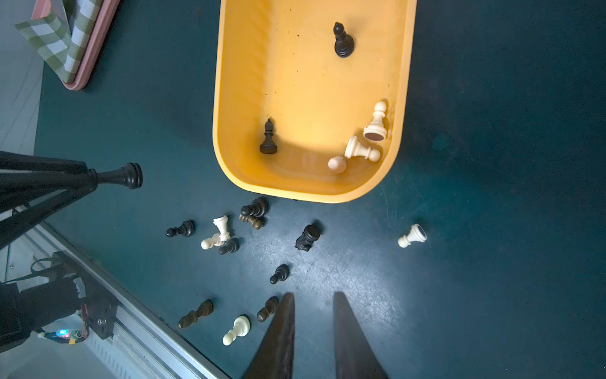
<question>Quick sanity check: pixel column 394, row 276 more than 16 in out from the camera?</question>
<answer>nope</answer>
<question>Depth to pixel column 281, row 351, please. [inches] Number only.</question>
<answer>2.5</answer>
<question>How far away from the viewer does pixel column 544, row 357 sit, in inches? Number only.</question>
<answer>6.7</answer>
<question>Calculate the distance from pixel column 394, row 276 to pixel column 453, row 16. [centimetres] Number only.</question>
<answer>23.1</answer>
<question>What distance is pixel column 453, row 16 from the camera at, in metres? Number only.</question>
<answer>0.191</answer>
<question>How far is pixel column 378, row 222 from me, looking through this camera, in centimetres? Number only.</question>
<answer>21.4</answer>
